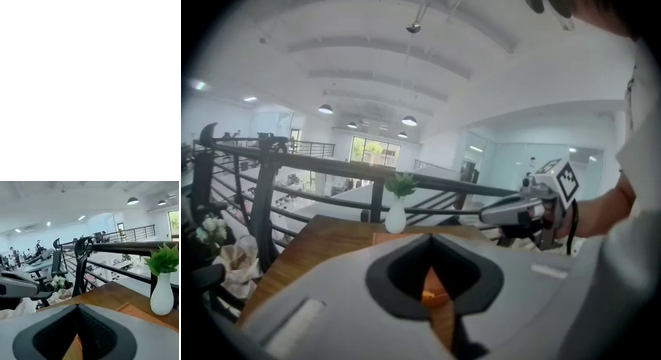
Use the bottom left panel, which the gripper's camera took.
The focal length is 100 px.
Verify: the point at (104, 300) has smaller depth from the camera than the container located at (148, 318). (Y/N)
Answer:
N
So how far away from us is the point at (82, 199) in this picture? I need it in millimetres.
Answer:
4013
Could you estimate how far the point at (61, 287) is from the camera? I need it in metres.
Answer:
1.321
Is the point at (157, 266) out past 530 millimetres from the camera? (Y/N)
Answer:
N
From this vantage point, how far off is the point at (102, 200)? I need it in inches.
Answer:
171.4
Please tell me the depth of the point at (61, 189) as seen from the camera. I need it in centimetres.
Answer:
347.3
